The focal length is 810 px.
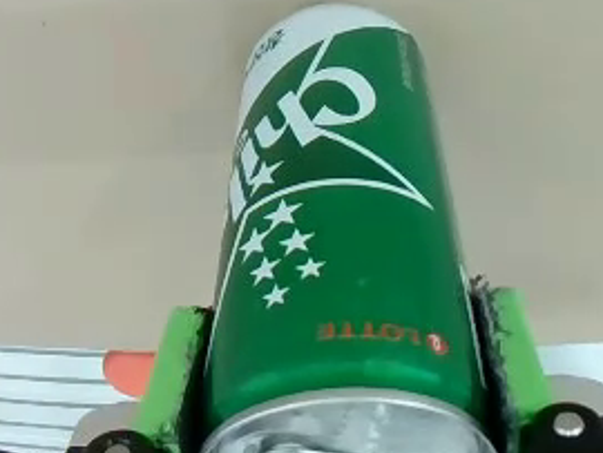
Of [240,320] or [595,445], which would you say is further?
[240,320]

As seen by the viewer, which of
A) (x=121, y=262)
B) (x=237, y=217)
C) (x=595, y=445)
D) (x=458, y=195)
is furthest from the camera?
(x=121, y=262)

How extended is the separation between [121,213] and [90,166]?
0.021 m

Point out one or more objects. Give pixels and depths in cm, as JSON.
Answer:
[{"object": "can", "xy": [331, 246], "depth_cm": 13.2}]

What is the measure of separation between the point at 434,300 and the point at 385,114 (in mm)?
48

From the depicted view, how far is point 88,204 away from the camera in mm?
268

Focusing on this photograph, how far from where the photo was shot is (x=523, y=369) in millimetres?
118

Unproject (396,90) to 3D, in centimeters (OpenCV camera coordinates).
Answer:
(2.0, -2.9, 16.8)

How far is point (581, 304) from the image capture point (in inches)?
11.55

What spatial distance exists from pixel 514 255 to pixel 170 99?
13.1cm

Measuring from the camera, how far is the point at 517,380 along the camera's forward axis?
0.380 ft

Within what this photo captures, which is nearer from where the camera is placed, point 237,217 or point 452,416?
point 452,416

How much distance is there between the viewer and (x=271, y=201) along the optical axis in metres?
0.146

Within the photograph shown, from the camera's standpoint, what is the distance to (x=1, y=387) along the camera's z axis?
0.573 metres

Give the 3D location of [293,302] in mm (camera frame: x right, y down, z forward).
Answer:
(-1, 12, 125)

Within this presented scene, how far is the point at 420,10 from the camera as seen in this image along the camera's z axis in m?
0.216

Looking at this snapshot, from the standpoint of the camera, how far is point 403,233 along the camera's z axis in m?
0.136
